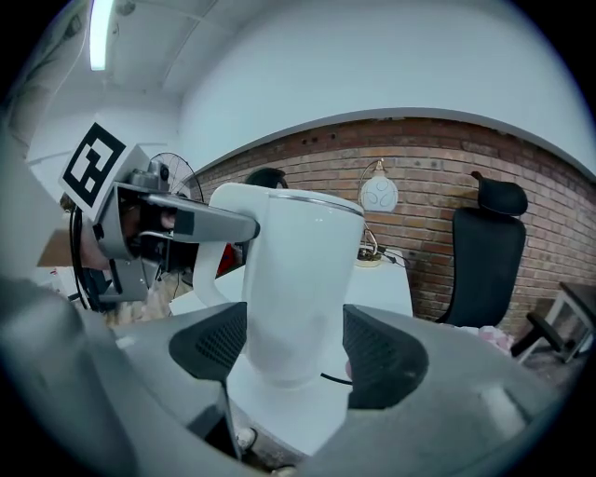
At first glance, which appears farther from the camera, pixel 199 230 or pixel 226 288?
pixel 226 288

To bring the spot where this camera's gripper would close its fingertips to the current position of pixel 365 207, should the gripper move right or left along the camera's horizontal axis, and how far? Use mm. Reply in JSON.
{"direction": "right", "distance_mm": 244}

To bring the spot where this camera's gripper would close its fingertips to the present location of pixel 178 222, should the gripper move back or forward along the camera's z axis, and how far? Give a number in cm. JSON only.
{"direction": "back", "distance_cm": 2.8}

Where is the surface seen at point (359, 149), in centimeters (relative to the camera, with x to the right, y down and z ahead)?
(33.2, -45.8, 64.7)

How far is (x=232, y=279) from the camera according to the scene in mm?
481

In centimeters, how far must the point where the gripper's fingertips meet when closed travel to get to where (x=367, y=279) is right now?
42.9

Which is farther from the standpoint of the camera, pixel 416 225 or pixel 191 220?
pixel 416 225

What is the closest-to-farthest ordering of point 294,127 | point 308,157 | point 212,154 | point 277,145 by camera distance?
point 294,127 → point 308,157 → point 277,145 → point 212,154

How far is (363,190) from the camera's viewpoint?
0.451m

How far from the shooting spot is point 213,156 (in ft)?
3.717

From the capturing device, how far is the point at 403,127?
0.494 metres

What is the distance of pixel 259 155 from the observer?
3.312 feet

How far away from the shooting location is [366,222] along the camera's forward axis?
73.4cm

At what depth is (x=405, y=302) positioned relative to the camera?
318 mm

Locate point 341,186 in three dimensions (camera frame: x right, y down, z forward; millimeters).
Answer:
(248, -276, 758)

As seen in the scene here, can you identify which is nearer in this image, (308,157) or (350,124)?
(350,124)

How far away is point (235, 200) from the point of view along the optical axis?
124mm

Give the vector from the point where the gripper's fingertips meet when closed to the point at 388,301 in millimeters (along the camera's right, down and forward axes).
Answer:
(264, 134, 228)

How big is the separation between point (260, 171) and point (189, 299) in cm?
55.1

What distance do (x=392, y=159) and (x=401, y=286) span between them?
596 mm

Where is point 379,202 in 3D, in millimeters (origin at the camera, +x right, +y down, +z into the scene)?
(261, -104, 406)

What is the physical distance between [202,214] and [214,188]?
1.752 m

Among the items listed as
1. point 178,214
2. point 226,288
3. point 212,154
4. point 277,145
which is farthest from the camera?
point 212,154

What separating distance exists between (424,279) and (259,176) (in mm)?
1014

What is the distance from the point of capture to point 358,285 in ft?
1.374

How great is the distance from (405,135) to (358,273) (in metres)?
0.704

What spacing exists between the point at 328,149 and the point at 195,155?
1.637 m
